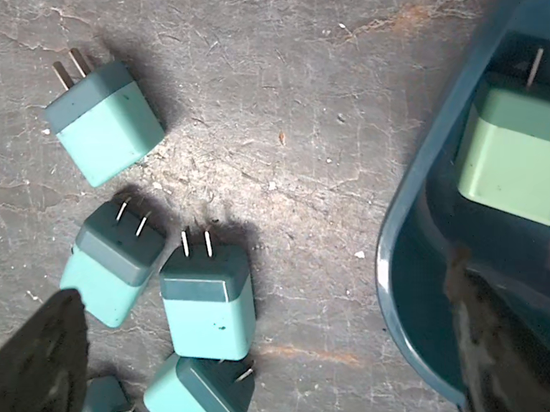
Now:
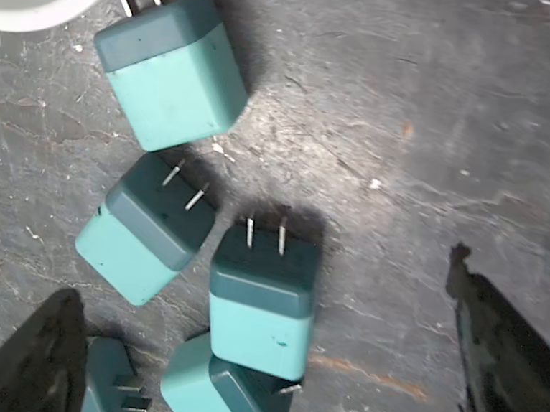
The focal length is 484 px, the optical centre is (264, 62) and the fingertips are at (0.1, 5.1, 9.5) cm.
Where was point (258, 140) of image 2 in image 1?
[184, 172]
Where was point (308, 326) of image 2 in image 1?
[240, 310]
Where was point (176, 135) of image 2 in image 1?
[110, 170]
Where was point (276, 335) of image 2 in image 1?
[216, 321]
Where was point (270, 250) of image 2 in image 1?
[203, 254]
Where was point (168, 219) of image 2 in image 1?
[123, 245]
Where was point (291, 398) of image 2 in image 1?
[252, 389]
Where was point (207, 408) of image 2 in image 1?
[181, 407]
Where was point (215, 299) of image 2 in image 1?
[167, 303]
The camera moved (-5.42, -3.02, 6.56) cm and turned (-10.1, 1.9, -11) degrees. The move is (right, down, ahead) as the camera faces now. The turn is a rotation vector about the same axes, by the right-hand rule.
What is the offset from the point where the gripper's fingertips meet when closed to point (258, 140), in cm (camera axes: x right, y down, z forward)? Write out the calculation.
Match in image 1: (184, 172)
Lens distortion: small
Corrected for the turn = (184, 172) rotated by (10.1, -1.9, 11) degrees = (158, 67)
Disparity in x = 158 - 258 = -100 px
Pixels from centre = 158 - 264 = -106 px
Depth = (focal length * move right - pixels from centre * move ahead) / disparity = (484 * (-5.42) - (-106) * 6.56) / (-100) = (-2623.28 - (-695.36)) / (-100) = -1927.92 / (-100) = 19.3 cm
Right of the camera ~ -0.2 cm
Down from the camera ~ 2.9 cm
Offset = (right, down, depth) - fingertips = (-0.2, 2.9, 19.3) - (0.1, 5.1, 9.5) = (-0.3, -2.2, 9.8) cm
Between the fingers? no
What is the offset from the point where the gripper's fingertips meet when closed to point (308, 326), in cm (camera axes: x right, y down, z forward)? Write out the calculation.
Match in image 1: (240, 310)
Lens distortion: small
Corrected for the turn = (240, 310) rotated by (10.1, -1.9, 11) degrees = (190, 202)
Disparity in y = 202 - 326 = -124 px
Pixels from centre = 202 - 62 = 140 px
Depth = (focal length * move down - pixels from centre * move ahead) / disparity = (484 * (-3.02) - 140 * 6.56) / (-124) = (-1461.68 - 918.4) / (-124) = -2380.08 / (-124) = 19.2 cm
Right of the camera ~ 1.8 cm
Down from the camera ~ 9.8 cm
Offset = (right, down, depth) - fingertips = (1.8, 9.8, 19.2) - (0.1, 5.1, 9.5) = (1.7, 4.7, 9.7) cm
Between the fingers? no
